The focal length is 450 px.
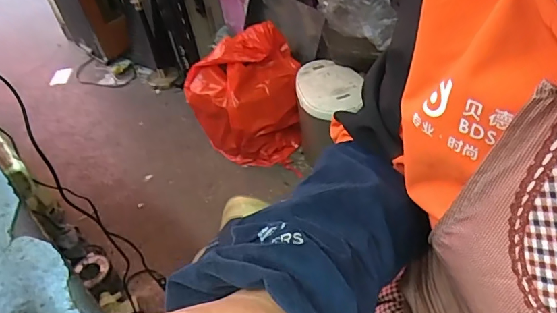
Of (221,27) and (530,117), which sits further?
(221,27)

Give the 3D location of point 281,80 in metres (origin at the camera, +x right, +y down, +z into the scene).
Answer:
(0.010, -0.258, 1.522)

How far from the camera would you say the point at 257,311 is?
21.5 centimetres

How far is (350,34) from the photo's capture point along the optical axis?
1.54 m

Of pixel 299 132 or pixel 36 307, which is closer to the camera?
pixel 36 307

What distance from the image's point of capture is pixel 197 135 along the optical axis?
1821mm

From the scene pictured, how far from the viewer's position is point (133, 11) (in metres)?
2.04

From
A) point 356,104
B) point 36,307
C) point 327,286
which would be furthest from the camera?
point 356,104

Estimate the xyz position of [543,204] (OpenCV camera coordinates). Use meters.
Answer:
(0.118, 0.021, 0.200)

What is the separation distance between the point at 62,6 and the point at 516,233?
242.3 centimetres

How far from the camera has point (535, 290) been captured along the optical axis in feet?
0.68

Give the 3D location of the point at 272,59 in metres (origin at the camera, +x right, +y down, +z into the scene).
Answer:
(-0.022, -0.341, 1.566)

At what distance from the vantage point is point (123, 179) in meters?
1.64

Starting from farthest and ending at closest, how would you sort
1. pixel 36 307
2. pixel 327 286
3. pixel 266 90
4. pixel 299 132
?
pixel 299 132, pixel 266 90, pixel 36 307, pixel 327 286

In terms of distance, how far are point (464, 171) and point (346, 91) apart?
3.705 ft

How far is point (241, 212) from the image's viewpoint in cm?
68.9

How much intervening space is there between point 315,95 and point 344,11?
389 millimetres

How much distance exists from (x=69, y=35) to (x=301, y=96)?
177.2 cm

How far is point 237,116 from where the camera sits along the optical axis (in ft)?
4.82

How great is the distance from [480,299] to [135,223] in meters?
1.46

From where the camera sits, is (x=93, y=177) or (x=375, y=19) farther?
(x=93, y=177)

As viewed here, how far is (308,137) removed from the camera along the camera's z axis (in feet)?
5.47

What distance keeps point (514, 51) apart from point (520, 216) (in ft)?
0.25
